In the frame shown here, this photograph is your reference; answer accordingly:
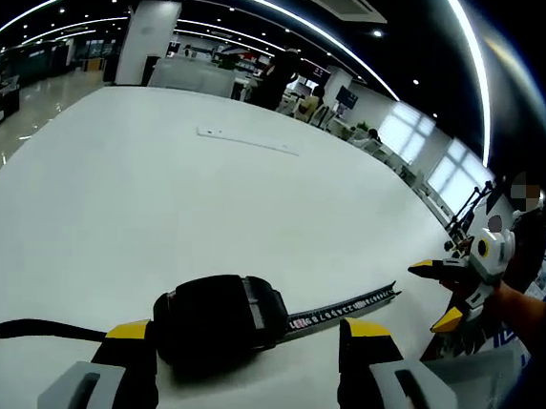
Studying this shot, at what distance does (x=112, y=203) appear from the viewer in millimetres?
188

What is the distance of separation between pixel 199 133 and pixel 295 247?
0.333 metres

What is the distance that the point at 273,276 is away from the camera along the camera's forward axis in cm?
21.2

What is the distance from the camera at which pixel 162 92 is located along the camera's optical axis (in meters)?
0.636

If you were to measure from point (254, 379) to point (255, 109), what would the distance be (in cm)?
94.5

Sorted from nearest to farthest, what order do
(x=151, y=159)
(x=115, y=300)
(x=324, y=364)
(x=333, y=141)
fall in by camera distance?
1. (x=115, y=300)
2. (x=324, y=364)
3. (x=151, y=159)
4. (x=333, y=141)

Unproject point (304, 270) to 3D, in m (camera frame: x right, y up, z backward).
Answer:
(0.040, -0.080, -0.238)

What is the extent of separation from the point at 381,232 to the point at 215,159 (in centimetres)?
39.3

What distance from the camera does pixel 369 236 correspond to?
378 millimetres

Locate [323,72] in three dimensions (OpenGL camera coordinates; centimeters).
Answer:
(125.7, 318.5, -401.7)

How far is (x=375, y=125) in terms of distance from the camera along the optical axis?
531.3 cm

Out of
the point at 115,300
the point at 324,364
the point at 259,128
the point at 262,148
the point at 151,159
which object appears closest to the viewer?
the point at 115,300

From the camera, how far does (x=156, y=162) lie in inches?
11.06

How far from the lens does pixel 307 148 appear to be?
0.658 m

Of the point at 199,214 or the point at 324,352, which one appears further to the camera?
the point at 199,214

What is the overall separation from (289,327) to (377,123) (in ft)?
21.601

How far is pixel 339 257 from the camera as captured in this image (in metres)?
0.284

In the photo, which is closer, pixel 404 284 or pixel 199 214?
pixel 199 214

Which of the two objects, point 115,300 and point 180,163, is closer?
point 115,300

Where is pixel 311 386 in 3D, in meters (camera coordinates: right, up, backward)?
(0.041, -0.164, -0.126)

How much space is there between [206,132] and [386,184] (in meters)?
0.790

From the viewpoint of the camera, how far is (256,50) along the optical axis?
4.521 meters

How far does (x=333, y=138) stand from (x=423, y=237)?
2.328 ft
